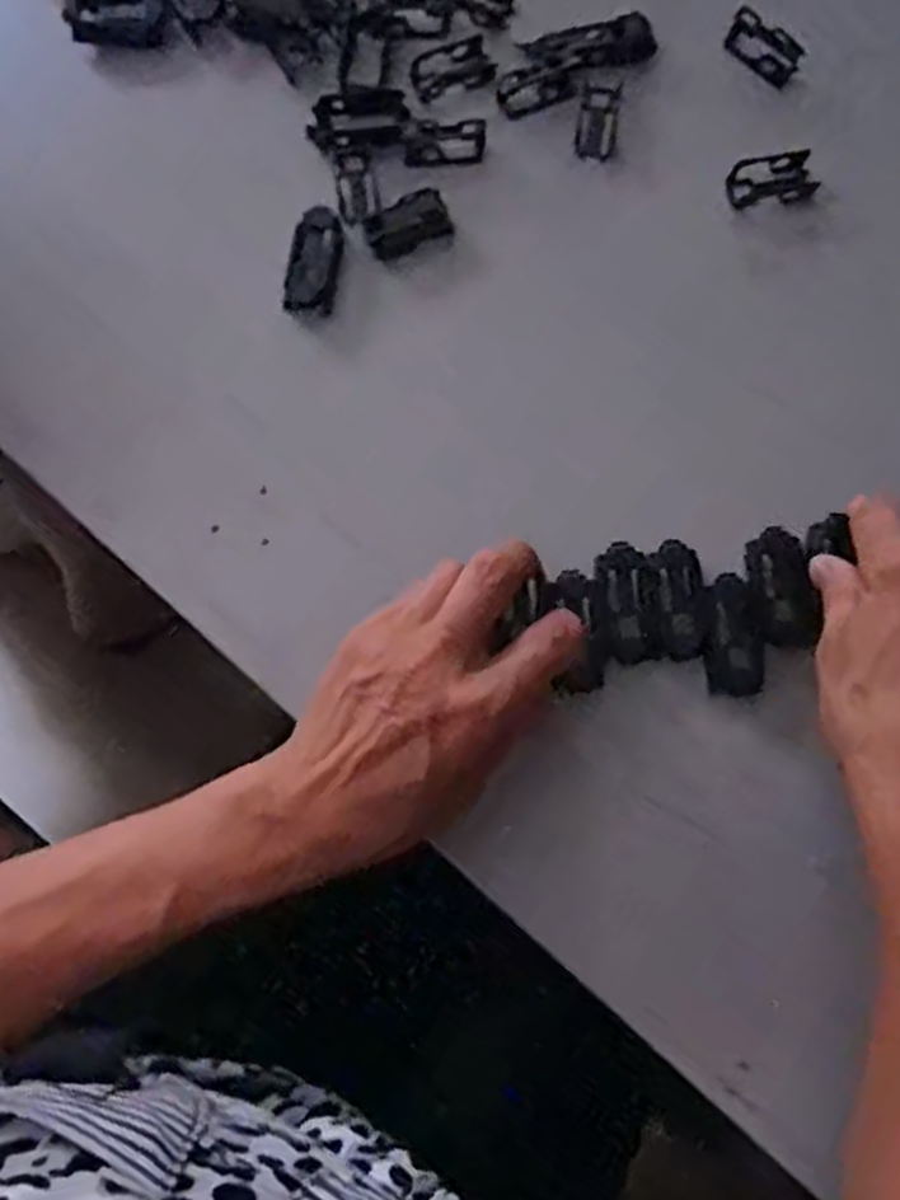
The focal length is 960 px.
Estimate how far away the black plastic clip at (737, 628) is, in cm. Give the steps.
Endpoints: (734, 573), (734, 698)
Actual span: about 5.3 cm
Span in pixels = 698 - 573 = 125 px
Distance from the camera = focal length * actual span / span in pixels = 960 * 5.3 / 125 = 40.7 cm
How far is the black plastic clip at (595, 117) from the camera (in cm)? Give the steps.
Endpoints: (603, 85), (593, 160)
Actual span: about 3.6 cm
Span in pixels = sqrt((603 - 593)^2 + (160 - 85)^2) = 76 px
Distance from the camera = focal length * actual span / span in pixels = 960 * 3.6 / 76 = 45.5 cm
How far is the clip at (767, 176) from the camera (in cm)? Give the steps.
Endpoints: (726, 198), (820, 182)
Actual span: about 4.5 cm
Span in pixels = sqrt((820 - 726)^2 + (198 - 182)^2) = 95 px
Distance from the camera = focal length * actual span / span in pixels = 960 * 4.5 / 95 = 45.5 cm
